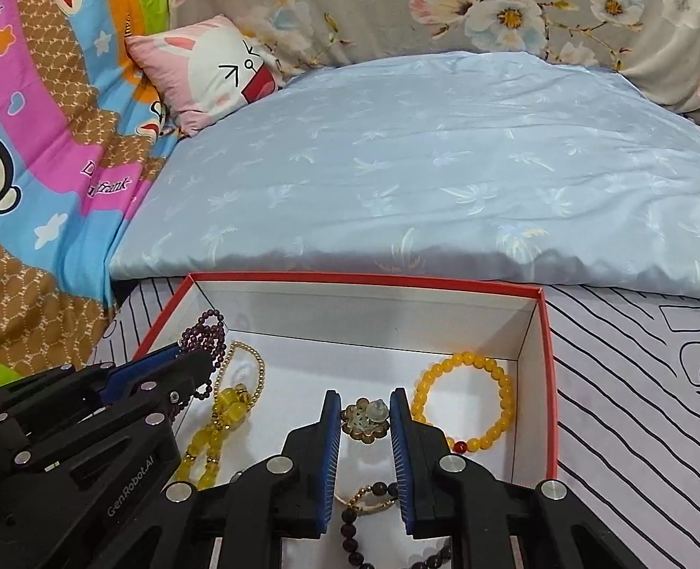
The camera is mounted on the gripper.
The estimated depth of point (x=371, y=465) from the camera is 163 millimetres.
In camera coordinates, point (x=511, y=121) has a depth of 390 millimetres.
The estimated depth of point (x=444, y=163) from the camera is 316 millimetres.
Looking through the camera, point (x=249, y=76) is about 734 millimetres away.
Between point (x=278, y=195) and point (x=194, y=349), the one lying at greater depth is point (x=278, y=195).
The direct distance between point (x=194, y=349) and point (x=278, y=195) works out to 213 millimetres.
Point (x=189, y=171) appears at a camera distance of 469 millimetres.
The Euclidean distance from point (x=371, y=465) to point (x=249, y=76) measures 916 millimetres.
